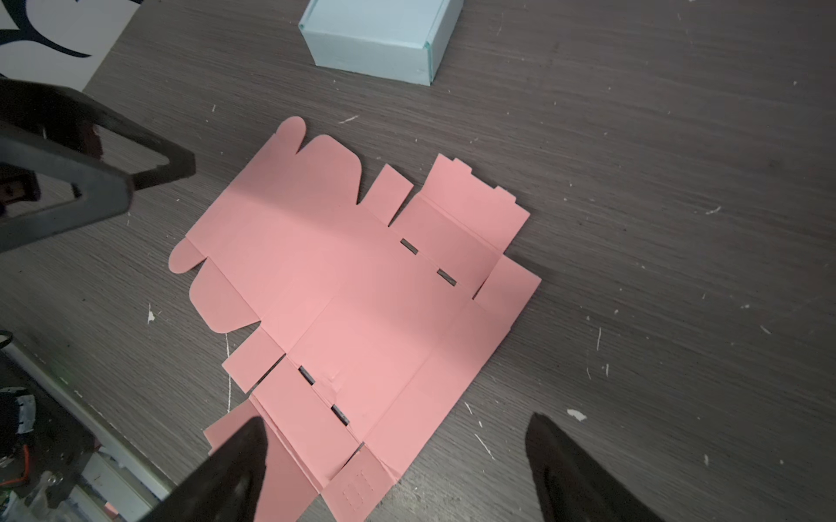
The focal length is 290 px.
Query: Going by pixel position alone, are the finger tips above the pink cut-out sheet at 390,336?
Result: No.
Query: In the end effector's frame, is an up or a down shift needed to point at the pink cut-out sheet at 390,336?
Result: For pointing at the pink cut-out sheet at 390,336, the required vertical shift in the gripper frame is down.
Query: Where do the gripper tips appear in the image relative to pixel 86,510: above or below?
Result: The gripper tips appear above pixel 86,510 in the image.
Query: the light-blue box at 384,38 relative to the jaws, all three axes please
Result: Estimate: 0.010 m left, 0.144 m up and 0.292 m forward.
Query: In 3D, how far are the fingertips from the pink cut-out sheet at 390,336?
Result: Looks like 0.166 m.
